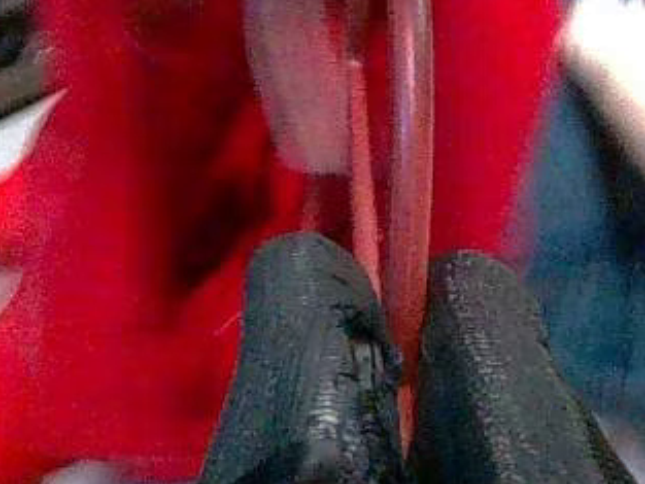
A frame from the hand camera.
Q1. What distance is the spot at (318, 287) from the camera at (centimeters)? Roughly is fine. Digits only.
A1. 8

Q2. I'd like the distance from the camera to the spot at (534, 400). Give it in centimeters. Roughly is fine. Digits only.
A2. 7

Q3. how far between the spot at (555, 379) and the spot at (318, 287)
Give it in centimeters. Roughly is fine. Digits only.
A3. 2

Q4. Need depth of the spot at (60, 476) from the camera. Give it in centimeters. Roughly is fine. Digits only.
A4. 33

Q5. From where this photo was taken, how far away is the spot at (514, 404) (centimeters)? Roughly is fine. Digits only.
A5. 7

Q6. please estimate depth for the spot at (367, 439)
Give it in centimeters. Roughly is fine. Digits only.
A6. 6

Q7. I'd like the distance from the camera to the spot at (400, 363). Give it in centimeters. Roughly is fine. Digits only.
A7. 8

